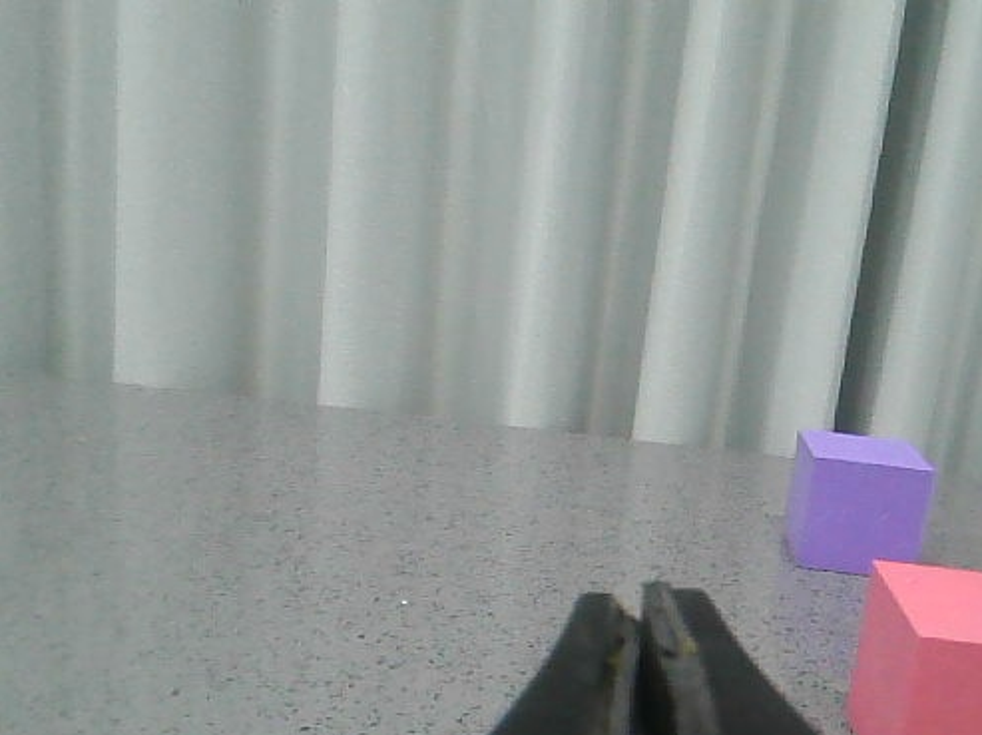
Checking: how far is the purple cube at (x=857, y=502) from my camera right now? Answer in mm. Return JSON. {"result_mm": 493}
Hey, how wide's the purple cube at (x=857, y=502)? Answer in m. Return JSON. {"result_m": 0.069}
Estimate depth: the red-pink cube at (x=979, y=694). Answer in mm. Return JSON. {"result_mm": 295}
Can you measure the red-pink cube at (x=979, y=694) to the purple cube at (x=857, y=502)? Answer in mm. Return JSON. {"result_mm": 203}
